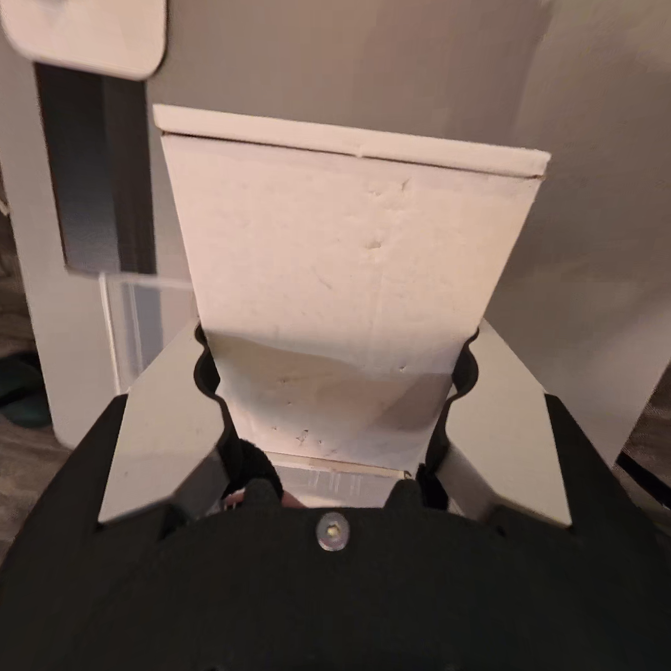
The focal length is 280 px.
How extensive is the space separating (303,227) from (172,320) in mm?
329

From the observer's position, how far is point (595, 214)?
0.264 m

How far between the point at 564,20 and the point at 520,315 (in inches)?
9.63

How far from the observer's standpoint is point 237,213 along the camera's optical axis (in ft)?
0.281

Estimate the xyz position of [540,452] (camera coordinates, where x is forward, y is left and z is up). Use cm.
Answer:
(6.6, -4.8, -2.7)

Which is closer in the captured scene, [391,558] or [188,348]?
[391,558]

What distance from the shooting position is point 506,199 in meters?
0.079

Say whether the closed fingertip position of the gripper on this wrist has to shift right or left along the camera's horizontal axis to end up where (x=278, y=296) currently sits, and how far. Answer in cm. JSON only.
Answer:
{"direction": "left", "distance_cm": 2.1}

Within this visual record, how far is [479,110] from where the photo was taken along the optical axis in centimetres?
25.3

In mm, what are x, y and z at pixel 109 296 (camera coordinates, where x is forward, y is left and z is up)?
(352, 283, 49)

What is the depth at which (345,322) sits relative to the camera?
10.4cm

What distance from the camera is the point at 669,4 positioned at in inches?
8.58

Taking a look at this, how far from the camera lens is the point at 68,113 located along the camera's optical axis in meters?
0.295

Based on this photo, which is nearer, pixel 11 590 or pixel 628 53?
pixel 11 590

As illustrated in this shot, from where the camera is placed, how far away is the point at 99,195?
0.317 m

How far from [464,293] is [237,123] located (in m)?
0.083

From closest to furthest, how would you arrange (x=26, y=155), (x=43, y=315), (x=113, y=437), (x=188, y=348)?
1. (x=113, y=437)
2. (x=188, y=348)
3. (x=26, y=155)
4. (x=43, y=315)

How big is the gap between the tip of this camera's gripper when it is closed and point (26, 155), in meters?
0.423

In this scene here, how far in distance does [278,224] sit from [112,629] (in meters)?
0.090

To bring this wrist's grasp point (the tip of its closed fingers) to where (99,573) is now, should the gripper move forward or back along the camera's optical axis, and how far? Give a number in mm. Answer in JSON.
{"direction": "back", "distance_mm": 104}

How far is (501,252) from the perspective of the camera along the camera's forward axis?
8.7 cm

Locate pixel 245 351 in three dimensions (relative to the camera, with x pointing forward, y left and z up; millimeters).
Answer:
(114, 36, -6)

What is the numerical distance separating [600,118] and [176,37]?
390 millimetres

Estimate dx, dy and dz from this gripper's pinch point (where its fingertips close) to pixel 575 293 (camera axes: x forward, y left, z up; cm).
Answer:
(13.5, -24.4, 2.7)

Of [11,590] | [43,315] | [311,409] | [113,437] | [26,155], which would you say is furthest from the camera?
[43,315]

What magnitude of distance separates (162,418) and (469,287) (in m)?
0.100

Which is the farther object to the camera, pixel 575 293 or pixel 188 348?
pixel 575 293
